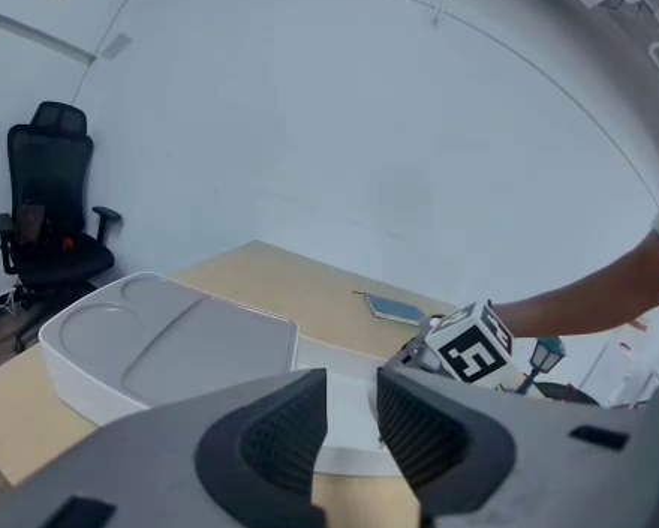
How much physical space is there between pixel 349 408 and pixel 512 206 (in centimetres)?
113.9

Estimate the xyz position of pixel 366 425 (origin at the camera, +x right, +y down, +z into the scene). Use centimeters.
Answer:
(4.8, 22.6, 27.7)

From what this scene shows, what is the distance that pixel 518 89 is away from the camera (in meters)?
0.709

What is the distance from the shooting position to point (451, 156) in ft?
2.751

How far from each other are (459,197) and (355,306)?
687 mm

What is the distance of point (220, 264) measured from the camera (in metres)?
0.633

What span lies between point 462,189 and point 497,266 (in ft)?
1.437

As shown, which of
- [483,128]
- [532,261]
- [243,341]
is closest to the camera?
[243,341]

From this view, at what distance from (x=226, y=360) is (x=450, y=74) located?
1252 mm

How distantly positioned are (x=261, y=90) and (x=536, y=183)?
4.548ft

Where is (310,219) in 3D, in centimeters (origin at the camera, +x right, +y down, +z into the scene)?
(-8.1, -18.8, 95.1)

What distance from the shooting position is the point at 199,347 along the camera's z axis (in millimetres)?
225

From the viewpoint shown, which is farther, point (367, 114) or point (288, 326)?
point (367, 114)

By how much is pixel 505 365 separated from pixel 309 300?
49.2cm

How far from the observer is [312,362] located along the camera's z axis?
13.29 inches

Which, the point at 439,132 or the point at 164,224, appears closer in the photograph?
the point at 439,132

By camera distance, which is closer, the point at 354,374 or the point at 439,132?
the point at 354,374

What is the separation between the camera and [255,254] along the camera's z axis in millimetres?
815

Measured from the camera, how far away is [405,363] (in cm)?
25.9

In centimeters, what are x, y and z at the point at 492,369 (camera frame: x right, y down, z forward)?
(15.4, 10.5, 17.7)

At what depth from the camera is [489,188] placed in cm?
86.1

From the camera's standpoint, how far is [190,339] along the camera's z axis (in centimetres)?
22.9

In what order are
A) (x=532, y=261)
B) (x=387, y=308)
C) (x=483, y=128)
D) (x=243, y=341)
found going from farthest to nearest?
(x=532, y=261) → (x=483, y=128) → (x=387, y=308) → (x=243, y=341)
